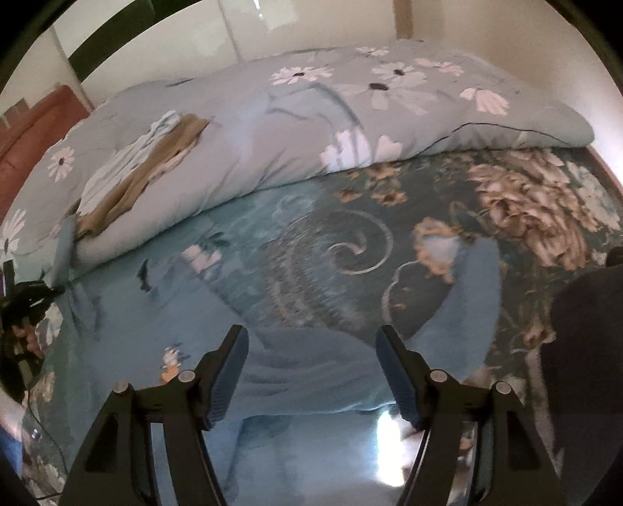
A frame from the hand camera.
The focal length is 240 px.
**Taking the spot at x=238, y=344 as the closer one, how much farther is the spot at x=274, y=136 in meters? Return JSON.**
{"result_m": 0.221}

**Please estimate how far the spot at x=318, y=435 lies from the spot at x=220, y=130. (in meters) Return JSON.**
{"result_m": 0.495}

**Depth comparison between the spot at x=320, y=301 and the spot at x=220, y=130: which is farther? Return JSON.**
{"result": "spot at x=220, y=130"}

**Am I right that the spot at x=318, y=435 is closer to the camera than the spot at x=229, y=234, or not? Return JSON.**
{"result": true}

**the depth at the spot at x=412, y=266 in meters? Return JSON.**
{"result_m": 0.224}

